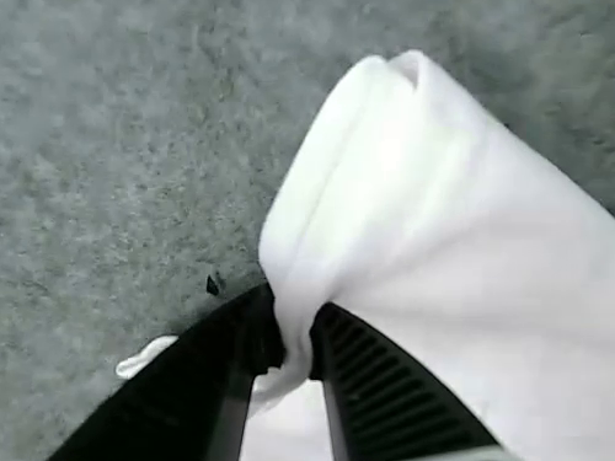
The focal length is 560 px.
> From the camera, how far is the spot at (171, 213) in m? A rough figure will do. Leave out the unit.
0.16
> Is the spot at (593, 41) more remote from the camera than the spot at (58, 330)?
no
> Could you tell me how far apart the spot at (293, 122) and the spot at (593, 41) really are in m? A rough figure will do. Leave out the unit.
0.08
